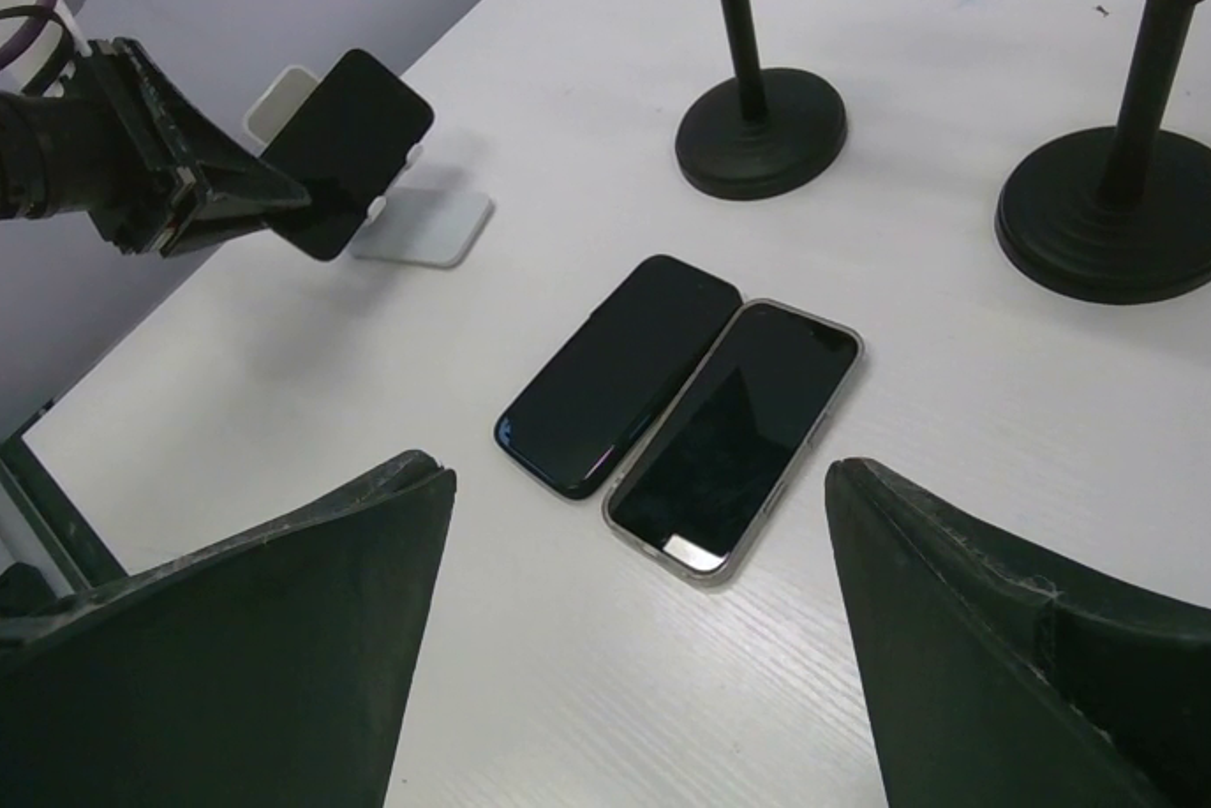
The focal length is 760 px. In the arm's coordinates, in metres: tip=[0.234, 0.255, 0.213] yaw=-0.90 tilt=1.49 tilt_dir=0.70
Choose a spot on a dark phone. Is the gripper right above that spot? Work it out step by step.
Dark phone: pixel (355, 129)
Where the gripper would land: (792, 706)
Error right in the picture: about -0.239 m
Error up in the picture: about 0.354 m
Picture right, in the arm's axes = (cos(yaw), sin(yaw)) = (cos(-0.90), sin(-0.90)) = (0.622, -0.783)
Picture up, in the arm's axes = (-sin(yaw), cos(yaw)) = (0.783, 0.622)
Move = error right * picture right + error up * picture up = -0.239 * (0.622, -0.783) + 0.354 * (0.783, 0.622) = (0.129, 0.407) m
Goal = tip + move = (0.234, 0.255) + (0.129, 0.407) = (0.363, 0.662) m
Distance to move = sqrt(0.129^2 + 0.407^2) = 0.427 m
Lined up (within 0.02 m)? 0.427 >= 0.02, so no
